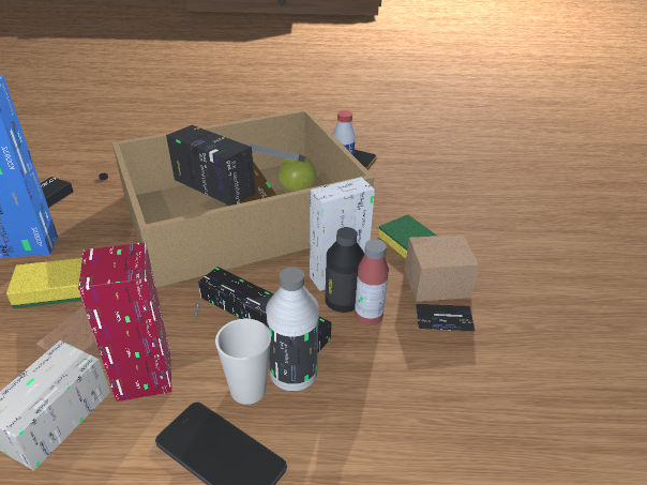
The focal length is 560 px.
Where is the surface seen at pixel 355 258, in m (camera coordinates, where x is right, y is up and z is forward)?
(0.047, -0.024, 0.833)

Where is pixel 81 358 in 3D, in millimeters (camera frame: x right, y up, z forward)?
(-307, -147, 714)

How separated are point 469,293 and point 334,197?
0.914ft

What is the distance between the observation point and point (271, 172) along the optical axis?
121.5cm

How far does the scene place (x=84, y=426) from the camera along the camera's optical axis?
0.715m

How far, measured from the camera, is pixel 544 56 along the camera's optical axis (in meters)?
1.831

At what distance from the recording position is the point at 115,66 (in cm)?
168.8

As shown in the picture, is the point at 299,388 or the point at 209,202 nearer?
the point at 299,388

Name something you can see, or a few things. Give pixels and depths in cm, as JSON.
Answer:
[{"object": "sponge", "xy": [45, 283], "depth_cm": 87.8}, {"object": "bottle", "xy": [372, 284], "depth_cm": 81.6}]

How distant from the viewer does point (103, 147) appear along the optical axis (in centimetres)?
129.6

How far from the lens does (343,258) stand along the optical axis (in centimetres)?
83.0

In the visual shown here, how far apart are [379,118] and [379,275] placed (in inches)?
28.96

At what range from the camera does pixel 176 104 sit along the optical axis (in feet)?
4.879

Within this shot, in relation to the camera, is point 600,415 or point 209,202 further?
point 209,202

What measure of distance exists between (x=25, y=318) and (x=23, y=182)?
215 millimetres

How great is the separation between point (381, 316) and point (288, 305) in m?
0.229

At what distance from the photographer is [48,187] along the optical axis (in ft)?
3.655

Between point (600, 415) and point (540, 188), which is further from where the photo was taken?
point (540, 188)
